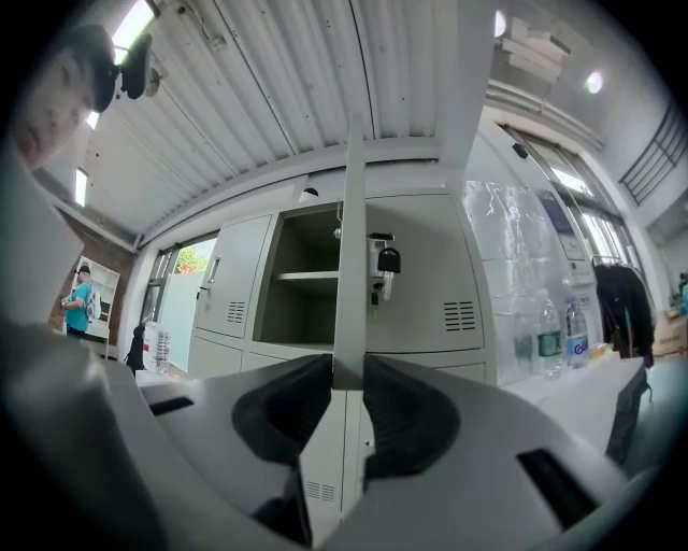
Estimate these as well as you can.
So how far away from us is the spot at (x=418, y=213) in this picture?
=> 41 centimeters
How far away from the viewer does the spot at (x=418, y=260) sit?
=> 36 centimeters
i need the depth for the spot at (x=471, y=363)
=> 26 centimeters
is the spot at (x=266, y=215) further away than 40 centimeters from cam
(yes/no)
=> yes
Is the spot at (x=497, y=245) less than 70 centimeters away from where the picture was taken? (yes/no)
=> yes
